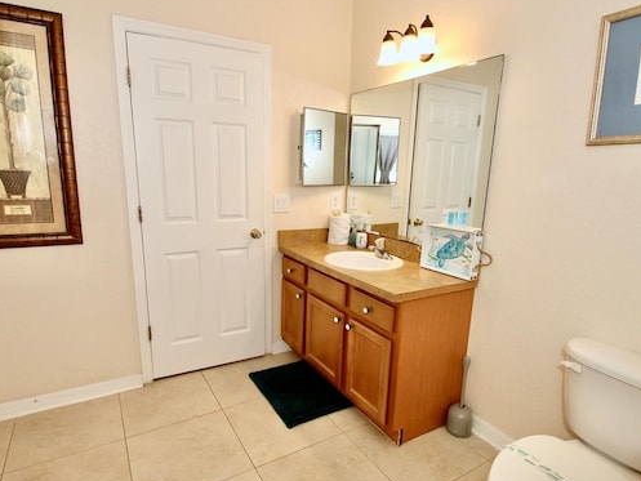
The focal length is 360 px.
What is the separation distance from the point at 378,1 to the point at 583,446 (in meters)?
2.52

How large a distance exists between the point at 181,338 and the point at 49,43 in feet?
5.75

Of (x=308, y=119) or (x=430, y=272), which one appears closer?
(x=430, y=272)

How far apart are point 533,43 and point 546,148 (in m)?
0.45

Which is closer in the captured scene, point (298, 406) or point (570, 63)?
point (570, 63)

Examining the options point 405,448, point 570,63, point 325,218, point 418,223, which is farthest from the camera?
point 325,218

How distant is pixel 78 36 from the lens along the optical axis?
1773 mm

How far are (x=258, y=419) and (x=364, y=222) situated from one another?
1423mm

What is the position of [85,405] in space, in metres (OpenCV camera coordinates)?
(-1.36, 0.96, 2.02)

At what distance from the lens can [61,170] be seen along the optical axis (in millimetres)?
1808

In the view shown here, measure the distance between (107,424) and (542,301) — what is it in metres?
2.24

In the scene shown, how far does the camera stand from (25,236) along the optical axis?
1786mm

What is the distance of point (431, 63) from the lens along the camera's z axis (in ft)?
6.60

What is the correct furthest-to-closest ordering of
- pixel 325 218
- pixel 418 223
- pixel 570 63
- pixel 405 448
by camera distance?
pixel 325 218 > pixel 418 223 > pixel 405 448 > pixel 570 63

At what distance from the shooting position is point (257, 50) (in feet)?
7.32

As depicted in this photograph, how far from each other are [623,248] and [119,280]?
239 centimetres

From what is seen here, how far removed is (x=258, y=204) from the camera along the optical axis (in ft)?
7.87

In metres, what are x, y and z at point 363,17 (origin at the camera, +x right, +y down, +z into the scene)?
(0.28, -1.50, 2.47)

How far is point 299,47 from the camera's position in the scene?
2.39 m

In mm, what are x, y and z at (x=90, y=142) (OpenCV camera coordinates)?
(-1220, -519, 1871)

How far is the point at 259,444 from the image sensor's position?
5.86 ft

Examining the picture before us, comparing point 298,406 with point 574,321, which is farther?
point 298,406

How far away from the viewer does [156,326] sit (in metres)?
2.21
